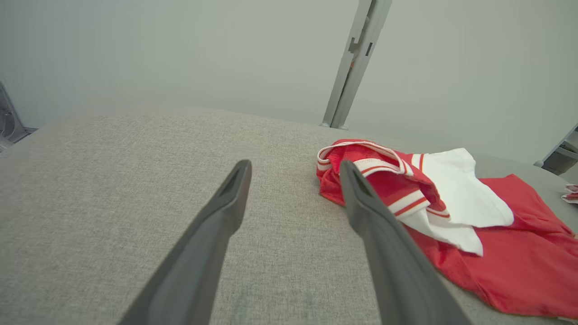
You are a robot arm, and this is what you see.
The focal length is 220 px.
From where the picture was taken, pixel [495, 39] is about 24 inches away.
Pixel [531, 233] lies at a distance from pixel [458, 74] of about 23 inches.
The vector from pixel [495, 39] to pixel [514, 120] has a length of 14 inches.
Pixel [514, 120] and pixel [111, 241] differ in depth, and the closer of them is pixel [111, 241].
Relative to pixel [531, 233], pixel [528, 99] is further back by 19 inches.
